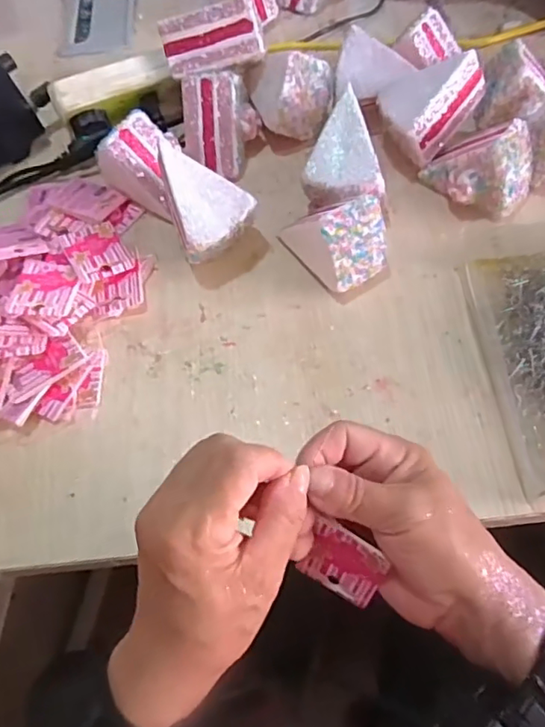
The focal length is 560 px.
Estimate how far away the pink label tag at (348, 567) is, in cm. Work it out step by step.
Opposite edges: (311, 529), (387, 576)
Physical size ≈ 4.9 cm
Apparent size = √((387 - 311)² + (576 - 529)²) = 89 px
Depth = focal length × physical size / apparent size = 560 × 4.9 / 89 = 30.8 cm
